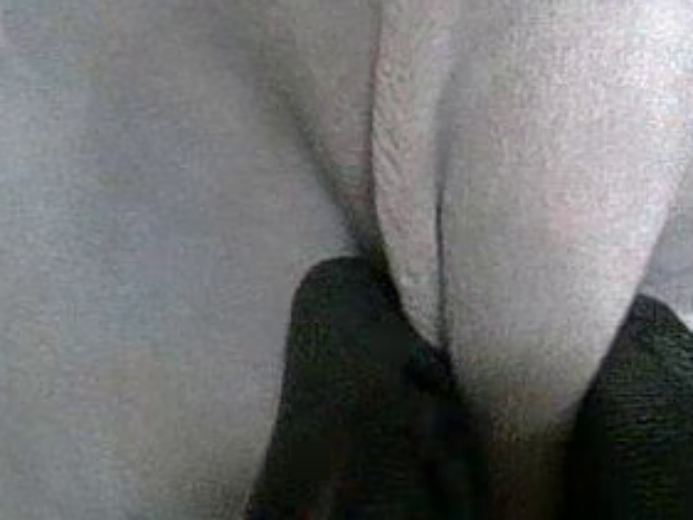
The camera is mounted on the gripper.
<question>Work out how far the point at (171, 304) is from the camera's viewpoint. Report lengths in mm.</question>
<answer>Approx. 112 millimeters.</answer>
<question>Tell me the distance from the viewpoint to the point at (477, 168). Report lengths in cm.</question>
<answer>Approx. 7.2 centimeters.</answer>
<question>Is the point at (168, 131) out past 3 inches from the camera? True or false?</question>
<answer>True.</answer>
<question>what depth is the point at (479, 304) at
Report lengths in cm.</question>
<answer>Approx. 7.1 centimeters.</answer>
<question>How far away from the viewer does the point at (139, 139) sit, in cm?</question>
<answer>Approx. 11.5 centimeters.</answer>
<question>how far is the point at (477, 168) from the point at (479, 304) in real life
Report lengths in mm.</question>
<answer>Approx. 10 millimeters.</answer>
